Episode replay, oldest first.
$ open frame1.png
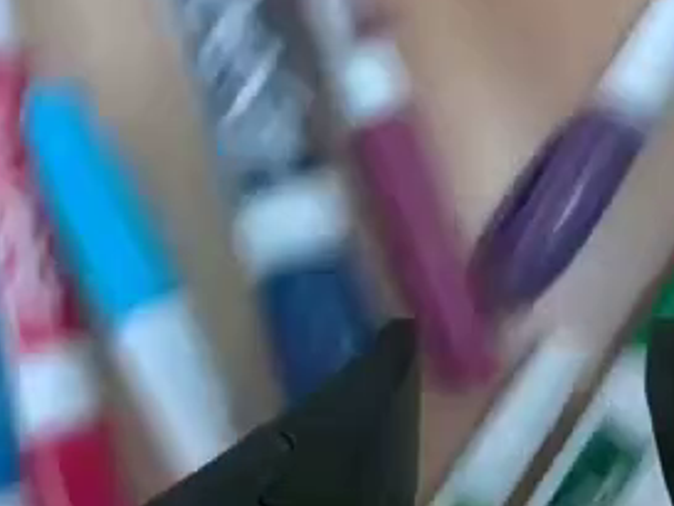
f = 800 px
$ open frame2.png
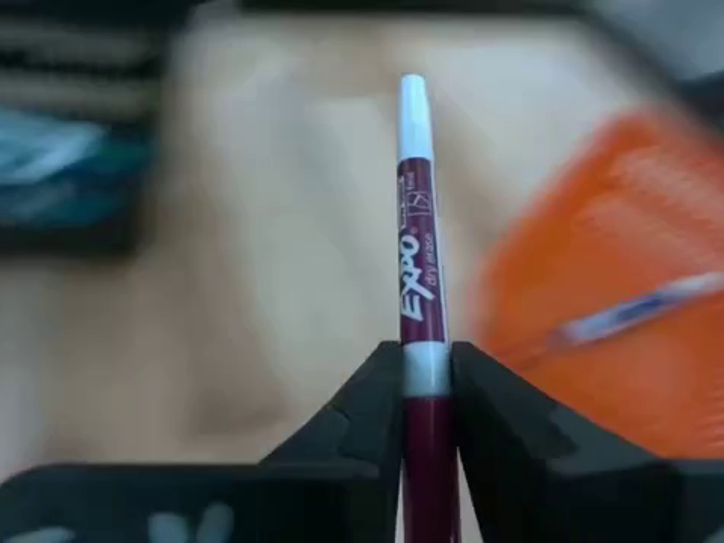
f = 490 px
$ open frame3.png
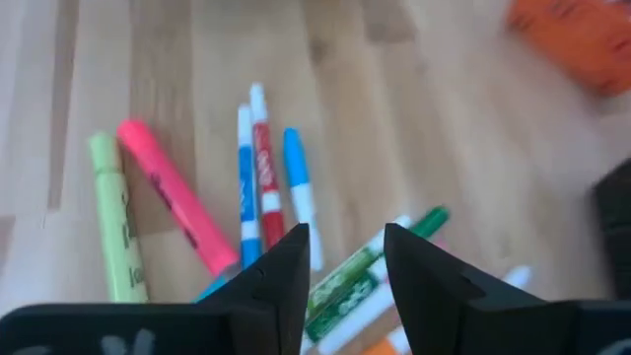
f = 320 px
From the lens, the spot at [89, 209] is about 20.4 centimeters away.
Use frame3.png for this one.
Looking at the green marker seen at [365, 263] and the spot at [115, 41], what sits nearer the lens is the green marker seen at [365, 263].
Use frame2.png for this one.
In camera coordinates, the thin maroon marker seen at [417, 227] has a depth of 11.5 centimeters.
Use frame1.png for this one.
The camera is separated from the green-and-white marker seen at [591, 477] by 12.5 centimeters.
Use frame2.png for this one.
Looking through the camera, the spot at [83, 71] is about 25.2 centimeters away.
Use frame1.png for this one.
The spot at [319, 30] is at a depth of 13.8 centimeters.
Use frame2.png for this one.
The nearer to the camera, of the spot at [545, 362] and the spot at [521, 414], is the spot at [521, 414].
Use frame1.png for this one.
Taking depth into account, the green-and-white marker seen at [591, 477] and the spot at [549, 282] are 3.2 centimeters apart.
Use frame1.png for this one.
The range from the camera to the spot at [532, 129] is 14.2 centimeters.
